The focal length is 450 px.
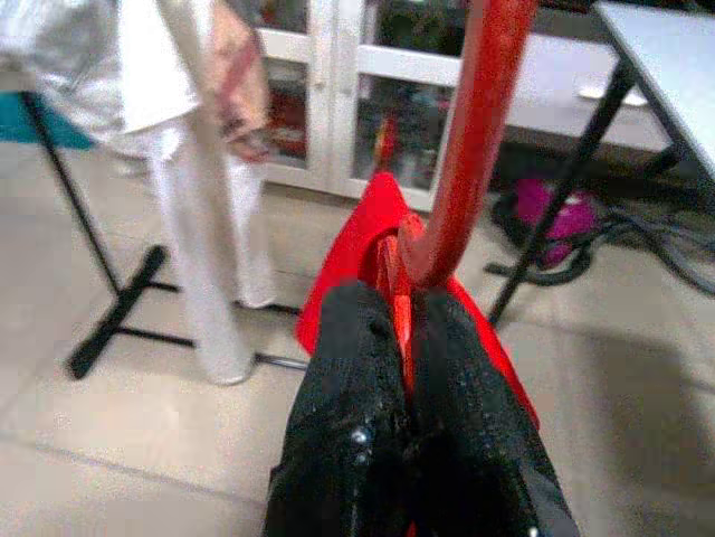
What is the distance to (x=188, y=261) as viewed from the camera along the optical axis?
67.2 cm

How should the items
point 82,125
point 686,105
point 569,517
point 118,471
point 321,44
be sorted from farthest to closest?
point 321,44
point 118,471
point 82,125
point 686,105
point 569,517

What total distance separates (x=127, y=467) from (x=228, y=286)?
38.0 centimetres

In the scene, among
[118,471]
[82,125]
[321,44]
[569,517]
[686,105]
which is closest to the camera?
[569,517]

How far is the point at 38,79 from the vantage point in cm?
51.7

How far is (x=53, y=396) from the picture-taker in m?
0.89

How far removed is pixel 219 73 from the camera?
44.3 cm

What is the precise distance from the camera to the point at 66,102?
53.9cm

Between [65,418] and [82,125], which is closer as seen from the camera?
[82,125]

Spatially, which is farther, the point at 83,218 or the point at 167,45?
the point at 83,218

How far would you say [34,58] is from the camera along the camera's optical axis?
497mm

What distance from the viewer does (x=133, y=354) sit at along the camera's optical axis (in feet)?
3.15

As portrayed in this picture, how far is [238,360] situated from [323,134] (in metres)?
0.67

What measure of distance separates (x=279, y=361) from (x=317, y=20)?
2.559 ft

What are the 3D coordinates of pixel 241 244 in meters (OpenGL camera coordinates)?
(-0.166, 0.026, -0.680)

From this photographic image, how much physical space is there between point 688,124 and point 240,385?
84.2cm

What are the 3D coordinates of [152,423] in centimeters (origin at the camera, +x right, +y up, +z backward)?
(-38.4, -31.2, -86.5)

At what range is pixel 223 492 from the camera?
799mm

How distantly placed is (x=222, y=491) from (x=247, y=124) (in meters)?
0.66

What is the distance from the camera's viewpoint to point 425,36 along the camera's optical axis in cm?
103.2

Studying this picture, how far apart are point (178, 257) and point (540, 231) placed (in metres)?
0.61

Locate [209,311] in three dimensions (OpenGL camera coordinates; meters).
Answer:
(-0.248, -0.087, -0.784)

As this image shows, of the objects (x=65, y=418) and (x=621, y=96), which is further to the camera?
(x=65, y=418)
